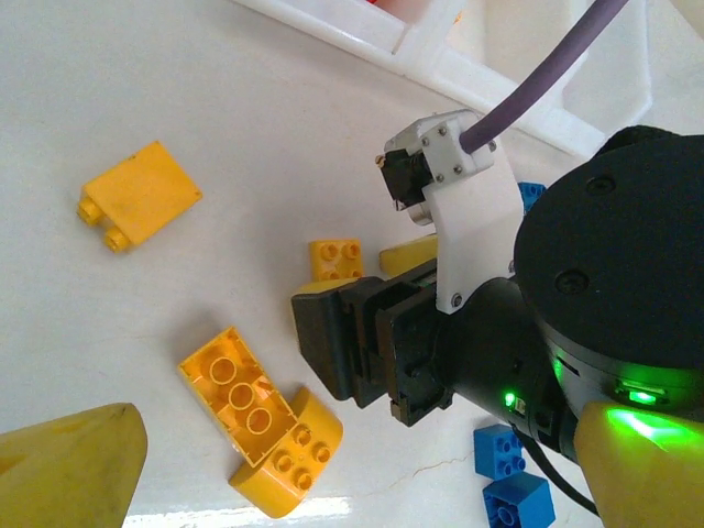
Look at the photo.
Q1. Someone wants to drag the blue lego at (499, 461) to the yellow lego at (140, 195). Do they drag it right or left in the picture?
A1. left

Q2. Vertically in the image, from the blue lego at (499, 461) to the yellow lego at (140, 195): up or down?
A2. up

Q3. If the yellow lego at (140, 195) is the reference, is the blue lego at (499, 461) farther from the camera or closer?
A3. farther

